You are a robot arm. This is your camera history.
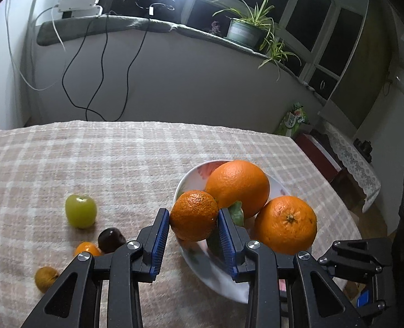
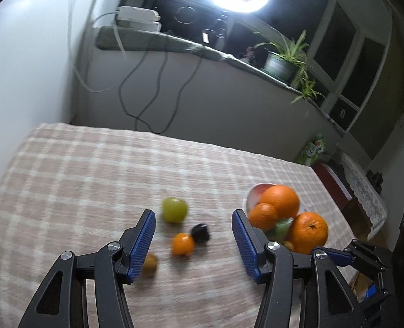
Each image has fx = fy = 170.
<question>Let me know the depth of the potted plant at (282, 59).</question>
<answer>approximately 580 millimeters</answer>
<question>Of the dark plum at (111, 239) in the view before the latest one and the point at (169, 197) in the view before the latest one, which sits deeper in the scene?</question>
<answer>the point at (169, 197) in the view before the latest one</answer>
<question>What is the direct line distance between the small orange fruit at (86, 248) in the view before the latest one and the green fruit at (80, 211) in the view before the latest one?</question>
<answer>approximately 34 millimeters</answer>
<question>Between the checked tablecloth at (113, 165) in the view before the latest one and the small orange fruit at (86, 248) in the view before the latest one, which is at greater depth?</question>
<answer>the checked tablecloth</answer>
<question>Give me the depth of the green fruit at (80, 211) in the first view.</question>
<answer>approximately 118 millimeters</answer>
